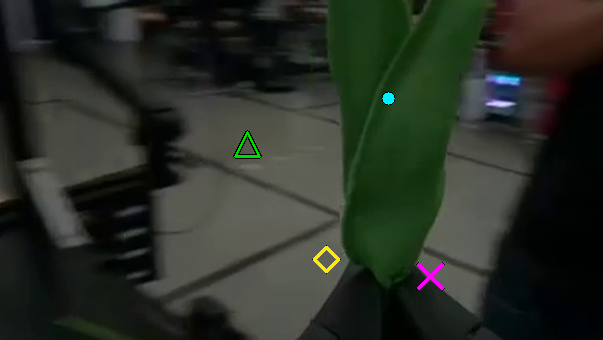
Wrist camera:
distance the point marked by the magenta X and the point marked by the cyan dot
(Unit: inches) 89.5 inches
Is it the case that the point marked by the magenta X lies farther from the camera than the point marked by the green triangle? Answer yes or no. no
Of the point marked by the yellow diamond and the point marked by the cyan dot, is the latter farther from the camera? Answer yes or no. no
